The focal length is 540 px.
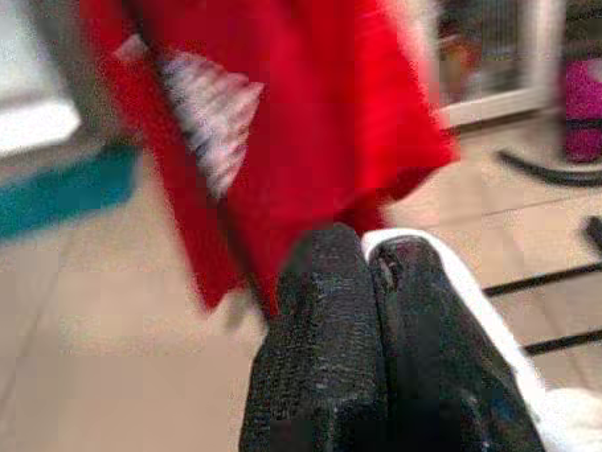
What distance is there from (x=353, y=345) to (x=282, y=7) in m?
0.45

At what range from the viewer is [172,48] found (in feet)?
1.77

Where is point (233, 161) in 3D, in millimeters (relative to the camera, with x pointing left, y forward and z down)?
(74, 597, -71)

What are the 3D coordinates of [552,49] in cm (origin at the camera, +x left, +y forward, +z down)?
(-57.6, 120.1, -40.5)

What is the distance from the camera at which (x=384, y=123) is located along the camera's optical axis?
0.47 meters

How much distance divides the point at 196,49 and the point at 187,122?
9.7cm

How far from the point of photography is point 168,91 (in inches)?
22.53

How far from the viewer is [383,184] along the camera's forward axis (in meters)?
0.49

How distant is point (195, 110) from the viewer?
23.15 inches

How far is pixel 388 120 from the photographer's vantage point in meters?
0.47

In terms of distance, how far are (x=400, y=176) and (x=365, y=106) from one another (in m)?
0.08

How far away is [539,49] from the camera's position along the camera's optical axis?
3.929ft

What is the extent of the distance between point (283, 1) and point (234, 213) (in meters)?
0.28

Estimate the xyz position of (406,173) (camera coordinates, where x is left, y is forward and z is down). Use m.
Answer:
(-0.099, 0.500, -0.049)

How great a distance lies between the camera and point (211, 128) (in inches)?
23.15

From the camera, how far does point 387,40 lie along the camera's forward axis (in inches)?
17.35

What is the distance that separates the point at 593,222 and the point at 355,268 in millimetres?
1163
